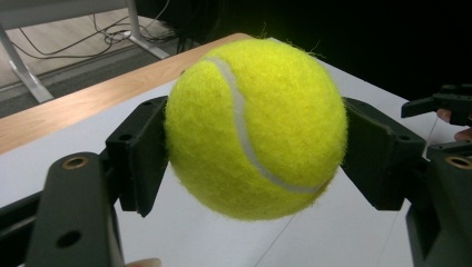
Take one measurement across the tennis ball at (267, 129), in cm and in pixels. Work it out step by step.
True size ~ 5.4 cm
Edges: (166, 129), (346, 129)
Apparent size = 346 - 166 = 180 px
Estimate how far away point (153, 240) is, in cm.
23.7
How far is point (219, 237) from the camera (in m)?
0.247
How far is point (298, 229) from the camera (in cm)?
26.4
